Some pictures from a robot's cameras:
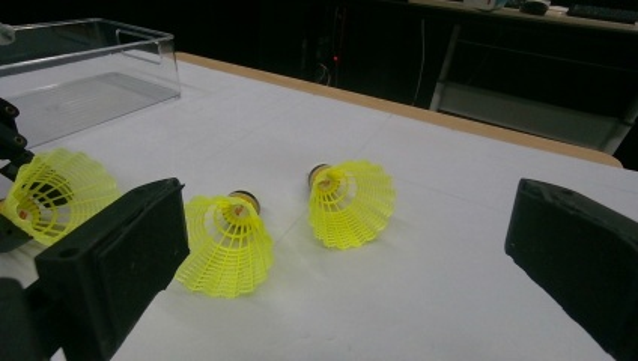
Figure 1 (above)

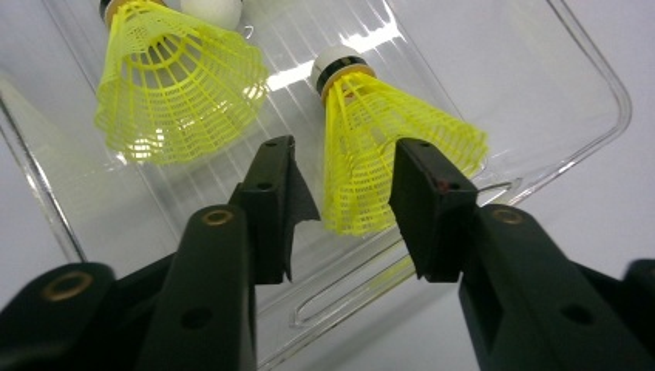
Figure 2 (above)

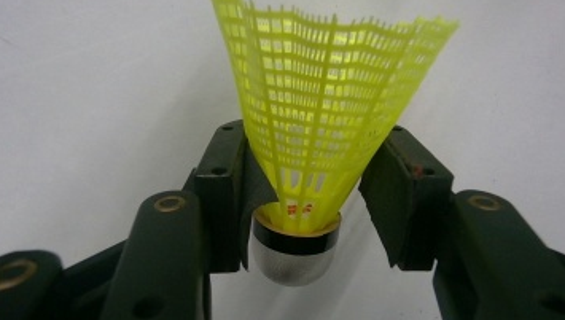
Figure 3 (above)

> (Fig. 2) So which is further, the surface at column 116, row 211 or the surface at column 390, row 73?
surface at column 390, row 73
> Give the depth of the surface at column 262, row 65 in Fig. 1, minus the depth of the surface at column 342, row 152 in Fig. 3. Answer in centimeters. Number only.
158.4
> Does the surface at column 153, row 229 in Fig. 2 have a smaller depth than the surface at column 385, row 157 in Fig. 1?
Yes
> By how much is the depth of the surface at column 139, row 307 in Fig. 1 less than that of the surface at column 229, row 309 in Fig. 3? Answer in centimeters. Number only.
6.1
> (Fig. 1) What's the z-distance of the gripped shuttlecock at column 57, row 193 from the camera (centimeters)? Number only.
21.5
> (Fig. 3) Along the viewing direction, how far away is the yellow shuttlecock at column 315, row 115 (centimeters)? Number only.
7.3
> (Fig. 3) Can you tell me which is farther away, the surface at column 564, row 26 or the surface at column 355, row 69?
surface at column 564, row 26
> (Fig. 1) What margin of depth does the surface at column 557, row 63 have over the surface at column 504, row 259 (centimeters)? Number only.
105.5
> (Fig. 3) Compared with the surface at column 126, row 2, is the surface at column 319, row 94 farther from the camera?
No
